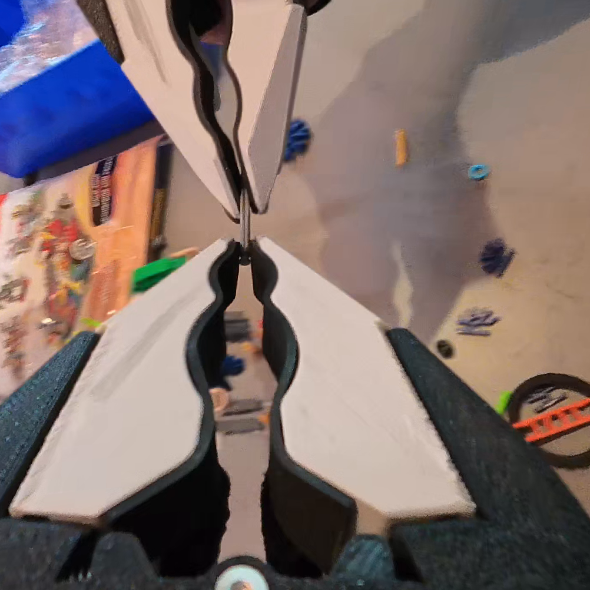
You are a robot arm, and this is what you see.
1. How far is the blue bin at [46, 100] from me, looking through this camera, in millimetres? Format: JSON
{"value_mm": 394}
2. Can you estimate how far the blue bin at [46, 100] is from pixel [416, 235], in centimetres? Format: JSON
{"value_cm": 33.4}
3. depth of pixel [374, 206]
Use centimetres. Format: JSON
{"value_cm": 32.3}
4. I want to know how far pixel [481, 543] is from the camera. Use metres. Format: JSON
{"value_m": 0.063}
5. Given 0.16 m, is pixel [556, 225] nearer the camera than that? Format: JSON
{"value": false}
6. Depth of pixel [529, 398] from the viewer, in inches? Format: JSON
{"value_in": 10.0}
